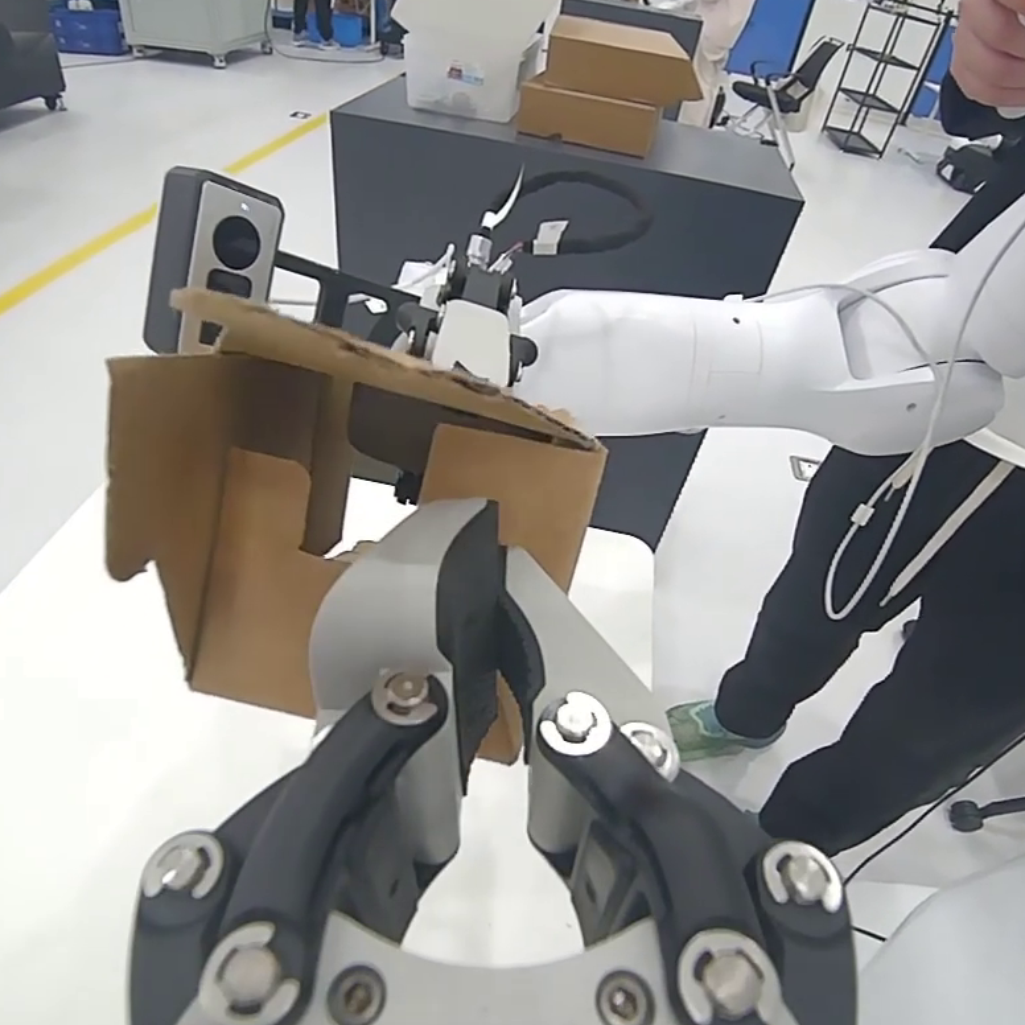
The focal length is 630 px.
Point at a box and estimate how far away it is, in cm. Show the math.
Location: (608, 83)
Edge pixels: (543, 71), (682, 100)
Size in pixels = √((682 − 543)² + (100 − 71)²) = 142 px
True size ≈ 21.5 cm
Distance = focal length × true size / size in pixels = 630 × 21.5 / 142 = 95.4 cm
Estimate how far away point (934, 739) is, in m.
0.719
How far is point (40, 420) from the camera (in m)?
1.729
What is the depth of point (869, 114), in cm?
582.0
